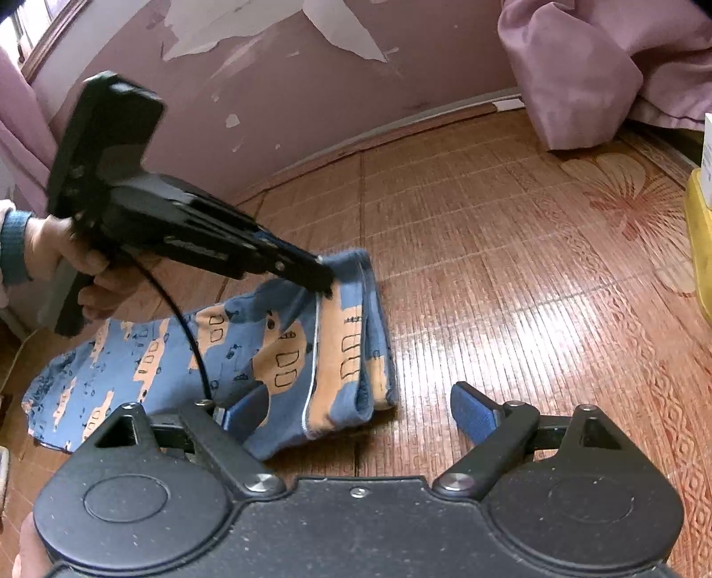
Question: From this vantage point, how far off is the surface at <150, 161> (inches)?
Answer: About 21.7 inches.

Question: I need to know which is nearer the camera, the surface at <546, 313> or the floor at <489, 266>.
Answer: The surface at <546, 313>.

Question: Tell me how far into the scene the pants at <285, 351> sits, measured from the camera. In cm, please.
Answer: About 23.5 centimetres.

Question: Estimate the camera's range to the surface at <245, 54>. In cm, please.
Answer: About 42.3 centimetres.

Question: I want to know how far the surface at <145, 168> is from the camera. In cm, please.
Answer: About 56.0 centimetres.

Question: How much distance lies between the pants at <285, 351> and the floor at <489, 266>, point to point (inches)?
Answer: About 6.3 inches.

